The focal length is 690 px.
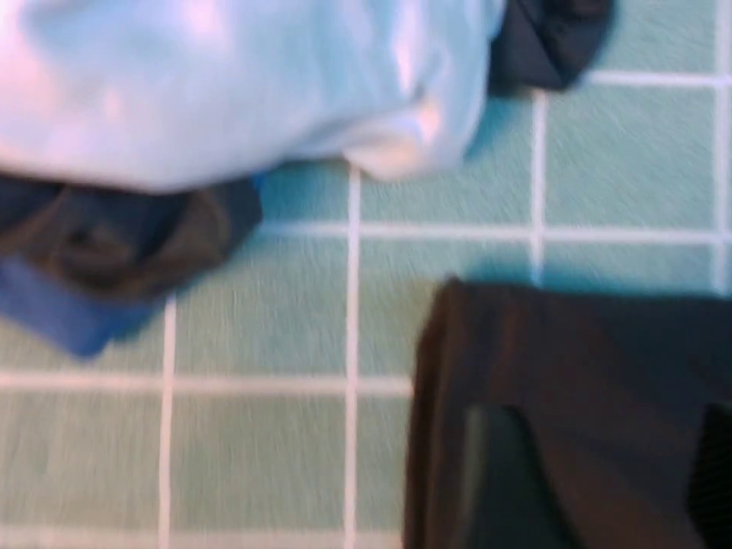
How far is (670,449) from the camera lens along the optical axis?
17.0 cm

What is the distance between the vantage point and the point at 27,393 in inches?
6.55

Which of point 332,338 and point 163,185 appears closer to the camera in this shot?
point 163,185

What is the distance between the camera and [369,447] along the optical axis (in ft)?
0.56

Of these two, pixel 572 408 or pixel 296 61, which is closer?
pixel 296 61

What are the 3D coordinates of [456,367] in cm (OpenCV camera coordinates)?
(2.2, 2.2, 16.7)

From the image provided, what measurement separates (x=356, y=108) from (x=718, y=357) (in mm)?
108

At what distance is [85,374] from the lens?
16.7 centimetres

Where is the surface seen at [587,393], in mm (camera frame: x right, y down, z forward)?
(54, 29, 169)

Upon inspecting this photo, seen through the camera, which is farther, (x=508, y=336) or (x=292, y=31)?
(x=508, y=336)

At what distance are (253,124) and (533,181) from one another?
7.9cm

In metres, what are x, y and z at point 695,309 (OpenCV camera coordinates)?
(0.080, 0.009, 0.171)

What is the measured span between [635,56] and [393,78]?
0.233 ft

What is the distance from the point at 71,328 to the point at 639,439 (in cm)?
13.7

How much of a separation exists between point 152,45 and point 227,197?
39mm

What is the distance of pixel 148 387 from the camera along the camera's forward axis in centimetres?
16.8

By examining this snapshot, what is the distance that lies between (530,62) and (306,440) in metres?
0.10

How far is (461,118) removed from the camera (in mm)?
152

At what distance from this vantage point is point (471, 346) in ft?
0.55

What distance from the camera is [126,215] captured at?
0.440 feet

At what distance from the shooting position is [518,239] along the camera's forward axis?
0.17 m
